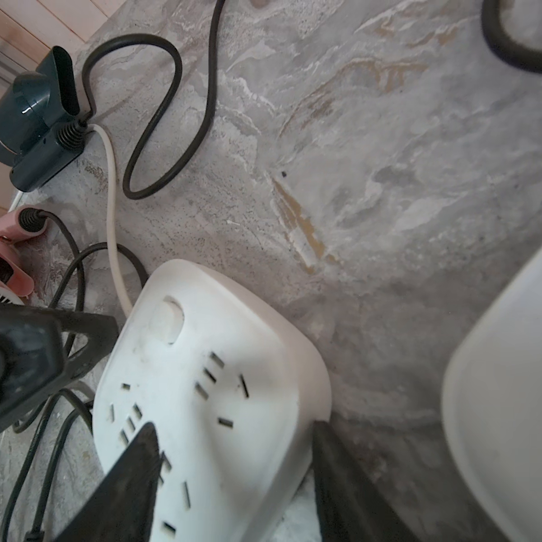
The distance from the fingertips to the white power strip at (214, 369) is 2 cm.
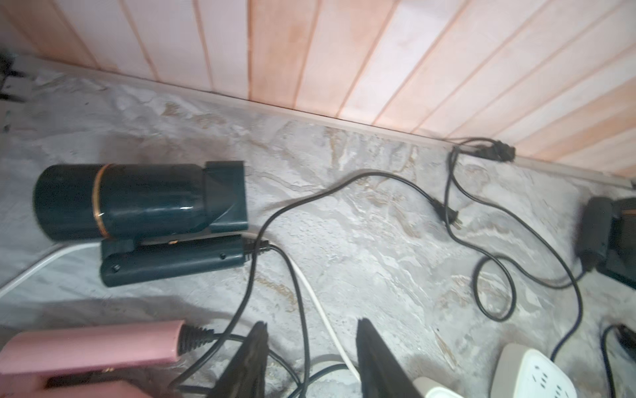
The distance from the fingertips to the pink blow dryer at (129, 342) is 19 cm.
